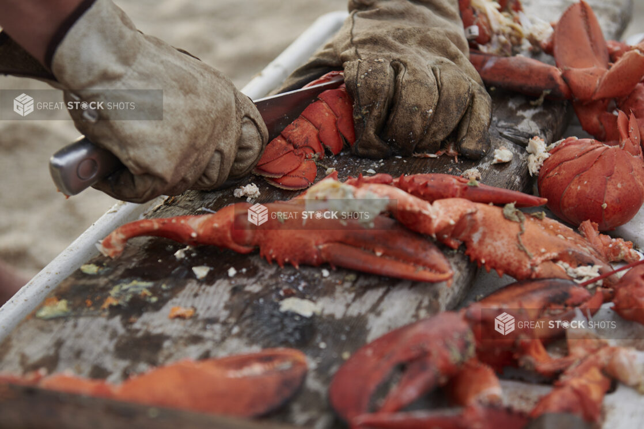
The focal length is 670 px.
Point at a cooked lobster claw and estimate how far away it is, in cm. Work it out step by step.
Location: (301, 240)
Edge pixels: (108, 235), (448, 261)
Span in the image = √((448 − 108)² + (261 − 235)²) = 341 px
Physical span ≈ 25.6 cm
Depth = focal length × physical span ÷ span in the image = 670 × 25.6 ÷ 341 = 50.3 cm
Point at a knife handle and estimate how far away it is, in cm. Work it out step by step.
Location: (81, 166)
Edge pixels: (51, 174), (115, 156)
Span in the image = √((115 − 51)² + (174 − 156)²) = 66 px
Physical span ≈ 4.8 cm
Depth = focal length × physical span ÷ span in the image = 670 × 4.8 ÷ 66 = 48.7 cm
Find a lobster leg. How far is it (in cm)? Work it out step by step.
Location: (462, 190)
Edge pixels: (393, 182), (546, 201)
Span in the image = √((546 − 393)² + (201 − 182)²) = 154 px
Physical span ≈ 12.1 cm
Depth = focal length × physical span ÷ span in the image = 670 × 12.1 ÷ 154 = 52.6 cm
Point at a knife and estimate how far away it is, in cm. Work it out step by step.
Location: (103, 162)
Edge pixels: (51, 175), (343, 80)
Span in the image = √((343 − 51)² + (175 − 80)²) = 307 px
Physical span ≈ 22.7 cm
Depth = focal length × physical span ÷ span in the image = 670 × 22.7 ÷ 307 = 49.5 cm
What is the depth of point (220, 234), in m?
0.515
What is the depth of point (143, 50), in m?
0.507
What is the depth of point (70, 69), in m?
0.476
